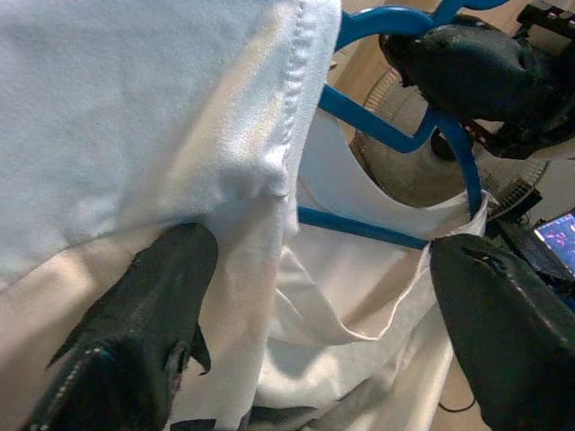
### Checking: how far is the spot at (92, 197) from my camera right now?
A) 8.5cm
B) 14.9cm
A

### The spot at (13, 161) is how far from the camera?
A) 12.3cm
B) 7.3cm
B

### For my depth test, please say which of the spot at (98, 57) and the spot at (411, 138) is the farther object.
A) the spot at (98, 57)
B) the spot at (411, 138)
B

